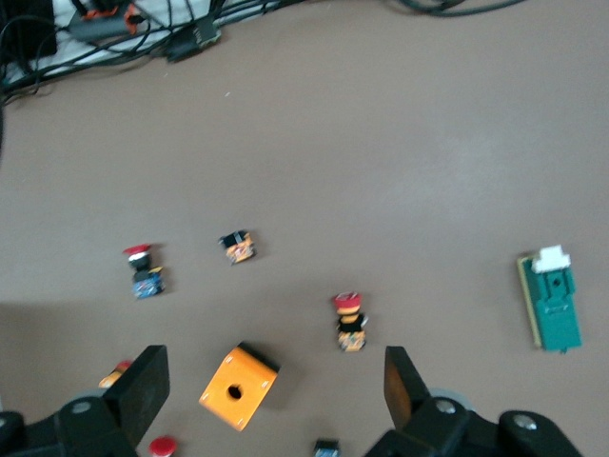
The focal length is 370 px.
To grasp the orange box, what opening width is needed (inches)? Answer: 2.8 inches
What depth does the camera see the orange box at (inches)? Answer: 19.2 inches
